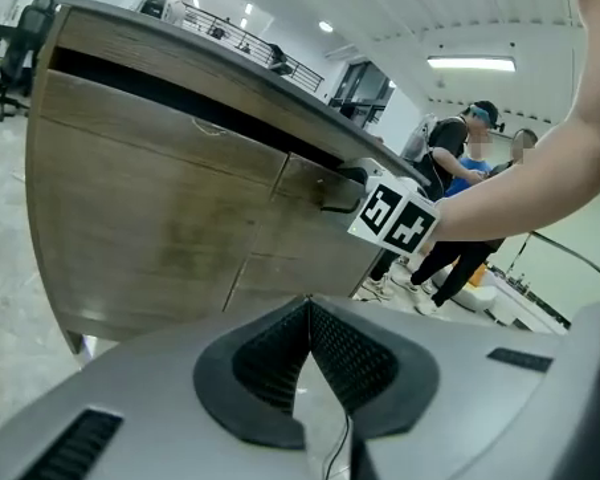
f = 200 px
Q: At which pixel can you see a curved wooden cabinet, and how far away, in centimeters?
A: 171,218, 27.3 centimetres
